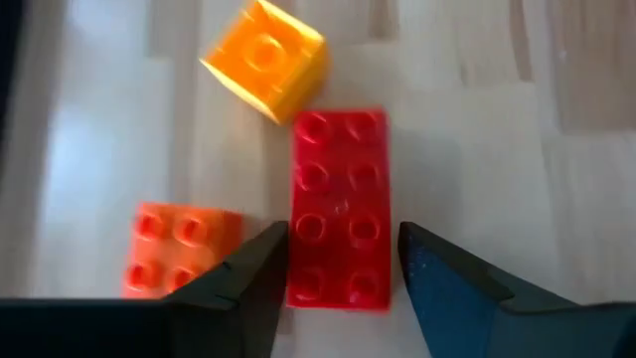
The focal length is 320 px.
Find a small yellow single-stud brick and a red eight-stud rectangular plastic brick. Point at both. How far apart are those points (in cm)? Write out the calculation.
Small yellow single-stud brick: at (268, 61), depth ≈ 11.2 cm
Red eight-stud rectangular plastic brick: at (339, 278), depth ≈ 9.5 cm
Offset in the image plane ≈ 7.5 cm
Depth offset = 11.2 - 9.5 = 1.7 cm
Total distance = sqrt(offset in the image plane^2 + depth offset^2) = sqrt(7.5^2 + 1.7^2) = 7.7 cm
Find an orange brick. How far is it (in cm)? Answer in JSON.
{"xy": [186, 237], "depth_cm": 10.4}
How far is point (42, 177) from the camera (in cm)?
14.5
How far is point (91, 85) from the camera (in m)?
0.149
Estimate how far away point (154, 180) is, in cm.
13.5
